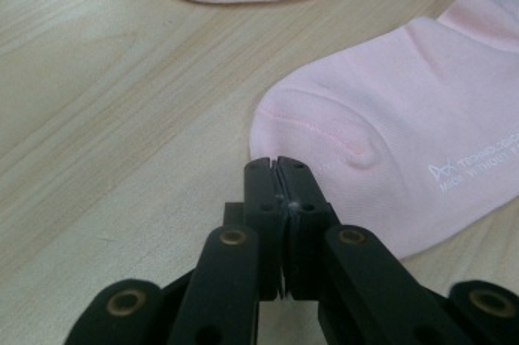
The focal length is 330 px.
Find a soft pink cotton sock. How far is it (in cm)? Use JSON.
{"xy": [419, 116], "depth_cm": 12.2}
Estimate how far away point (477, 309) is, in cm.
5.3
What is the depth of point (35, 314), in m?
0.098
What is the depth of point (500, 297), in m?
0.055
